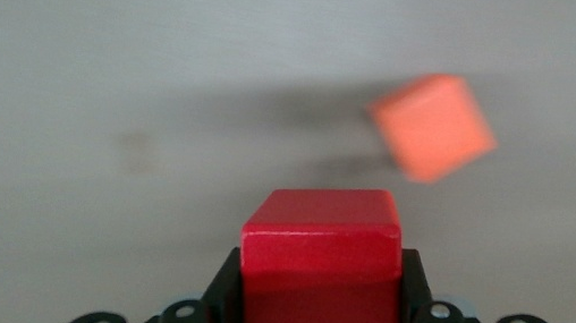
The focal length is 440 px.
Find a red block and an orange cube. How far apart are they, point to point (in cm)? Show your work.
Red block: pixel (321, 248), depth ~ 13.5 cm
Orange cube: pixel (434, 129), depth ~ 26.7 cm
Gap across the image ~ 6.7 cm
Depth gap = 26.7 - 13.5 = 13.2 cm
Total distance = sqrt(gap across the image**2 + depth gap**2) = sqrt(6.7**2 + 13.2**2) = 14.8 cm
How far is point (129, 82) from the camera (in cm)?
29.1
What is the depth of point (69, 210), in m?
0.30
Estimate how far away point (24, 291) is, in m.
0.30
